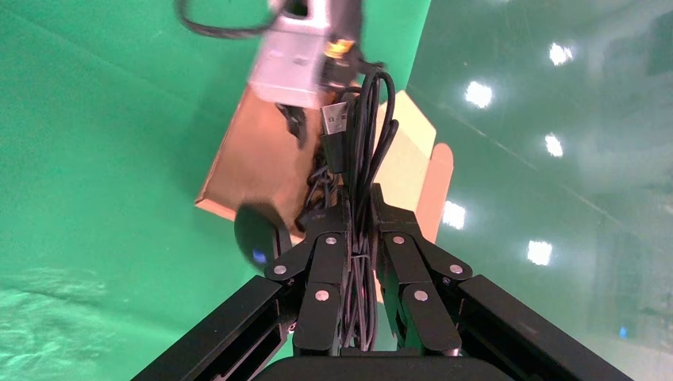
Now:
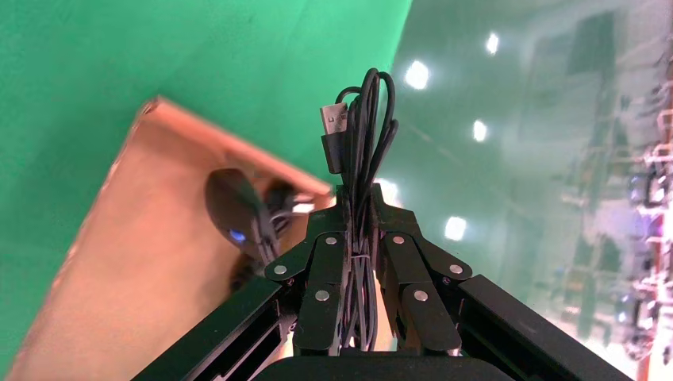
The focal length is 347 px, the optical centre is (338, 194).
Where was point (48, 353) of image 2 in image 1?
[219, 177]
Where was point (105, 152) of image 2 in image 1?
[246, 72]
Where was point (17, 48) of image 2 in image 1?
[209, 16]
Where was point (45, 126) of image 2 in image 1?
[219, 55]
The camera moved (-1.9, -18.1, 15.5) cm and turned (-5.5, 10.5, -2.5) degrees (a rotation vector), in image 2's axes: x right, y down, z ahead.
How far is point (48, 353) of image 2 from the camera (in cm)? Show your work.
Same point in image 1: (219, 177)
Lens distortion: small
With the camera's turn undone = (219, 177) rotated by (5.5, -10.5, 2.5) degrees = (142, 133)
Parallax in y = 133 - 353 = -220 px
Pixels from centre = 133 - 194 = -61 px
Depth = (focal length · move down - pixels from centre · move ahead) / parallax = (347 · (-18.1) - (-61) · 15.5) / (-220) = (-6280.7 - (-945.5)) / (-220) = -5335.2 / (-220) = 24.3 cm
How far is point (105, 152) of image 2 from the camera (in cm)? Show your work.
Same point in image 1: (246, 72)
Lens distortion: small
With the camera's turn undone = (246, 72) rotated by (5.5, -10.5, 2.5) degrees = (175, 17)
Parallax in y = 17 - 152 = -135 px
Pixels from centre = 17 - 194 = -177 px
Depth = (focal length · move down - pixels from centre · move ahead) / parallax = (347 · (-18.1) - (-177) · 15.5) / (-135) = (-6280.7 - (-2743.5)) / (-135) = -3537.2 / (-135) = 26.2 cm
